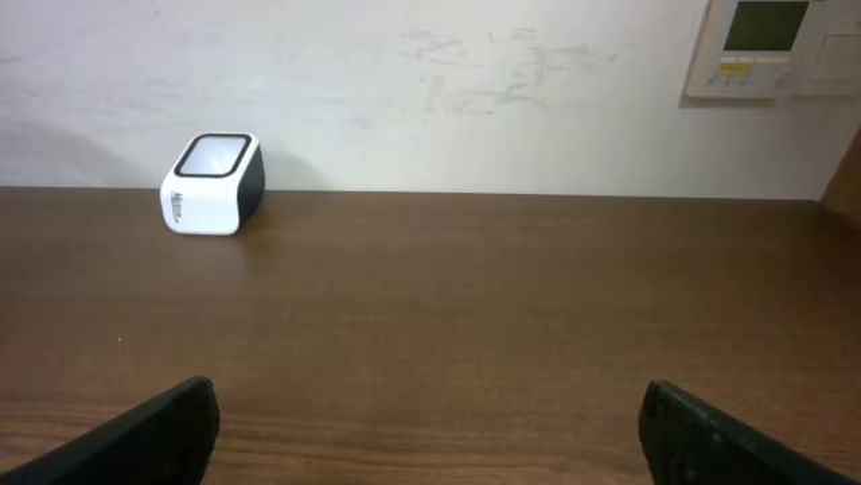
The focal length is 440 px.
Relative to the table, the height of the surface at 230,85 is 145 millimetres.
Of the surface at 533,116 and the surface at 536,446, the surface at 536,446 is lower.
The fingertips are 172 millimetres off the table.
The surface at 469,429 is 0 millimetres above the table.
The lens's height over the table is 248 millimetres.
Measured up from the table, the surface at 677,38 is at 212 millimetres.
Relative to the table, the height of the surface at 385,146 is 67 millimetres.
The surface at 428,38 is 205 millimetres above the table.
